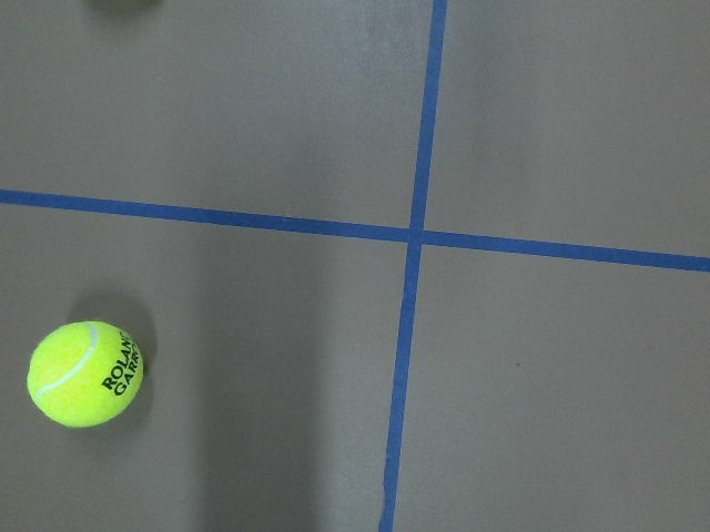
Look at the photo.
How far away from the viewer does the surface at column 186, row 203 sit, in centimeters? No need to be exact. Number only.
37
Based on this photo, what's the distance between the surface at column 341, row 298 and the surface at column 509, row 337, in centimeters? No need to be exact. Number only.
12
I want to know how far the surface at column 254, row 350 is from the camera. Give it in centimeters. No need to be exact. Number only.
37
Of the surface at column 469, row 401 and the surface at column 89, row 402, which sits deeper in the scene?
surface at column 469, row 401
Has the surface at column 341, row 298 got more than 30 cm of space between it and the camera? Reply YES or NO.
YES.
Report the depth value at the surface at column 575, row 412. Give it in centimeters. No need to be exact. Number only.
37
18 cm — is the surface at column 509, row 337 closer than that to the camera? Reply YES or NO.
NO.
I want to know how far the surface at column 575, row 412 is from the surface at column 186, row 203. Give it in centimeters. No need to be exact. Number only.
32
